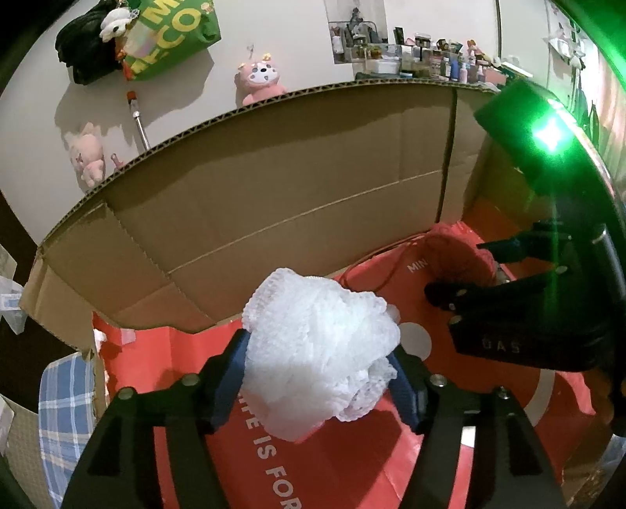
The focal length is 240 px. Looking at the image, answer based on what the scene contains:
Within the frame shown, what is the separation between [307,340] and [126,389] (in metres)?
0.08

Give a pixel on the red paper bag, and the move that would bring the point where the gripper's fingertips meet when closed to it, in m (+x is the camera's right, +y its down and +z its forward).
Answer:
(352, 450), offset (0.024, 0.073, -0.016)

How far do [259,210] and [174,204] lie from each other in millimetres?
46

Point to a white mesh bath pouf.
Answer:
(317, 348)

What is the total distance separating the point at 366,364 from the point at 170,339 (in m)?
0.14

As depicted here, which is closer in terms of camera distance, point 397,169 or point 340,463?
point 340,463

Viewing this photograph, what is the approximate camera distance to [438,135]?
128mm

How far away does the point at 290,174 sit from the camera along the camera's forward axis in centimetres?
11.6

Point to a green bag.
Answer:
[171,35]

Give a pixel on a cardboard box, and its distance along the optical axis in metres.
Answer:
[273, 176], 0.114 metres

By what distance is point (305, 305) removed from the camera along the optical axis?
0.348 feet

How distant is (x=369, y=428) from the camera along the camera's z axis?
0.398 ft

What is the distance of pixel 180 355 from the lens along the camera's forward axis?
0.495 ft

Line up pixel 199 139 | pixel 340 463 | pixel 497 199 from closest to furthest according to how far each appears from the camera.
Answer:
1. pixel 199 139
2. pixel 340 463
3. pixel 497 199

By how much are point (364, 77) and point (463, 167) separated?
950mm

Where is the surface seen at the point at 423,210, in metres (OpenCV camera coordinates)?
(0.090, -0.051, 0.178)

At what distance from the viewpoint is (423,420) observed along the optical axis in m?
0.06

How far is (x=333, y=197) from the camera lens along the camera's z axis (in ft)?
0.45

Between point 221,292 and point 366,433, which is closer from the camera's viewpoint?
point 366,433

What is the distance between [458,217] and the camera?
0.20 meters

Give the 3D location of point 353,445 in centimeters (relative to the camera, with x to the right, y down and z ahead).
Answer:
(2.4, 10.5, 11.6)
